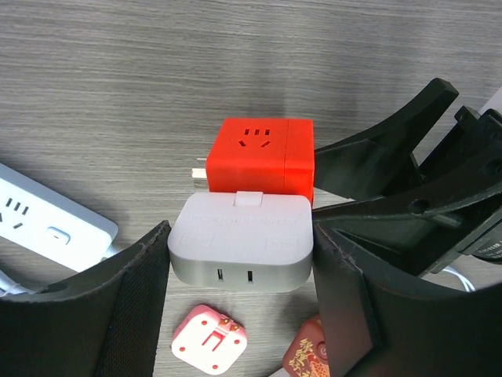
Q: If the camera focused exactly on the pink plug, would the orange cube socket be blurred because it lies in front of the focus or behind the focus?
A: in front of the focus
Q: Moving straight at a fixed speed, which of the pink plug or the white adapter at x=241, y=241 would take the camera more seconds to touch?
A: the pink plug
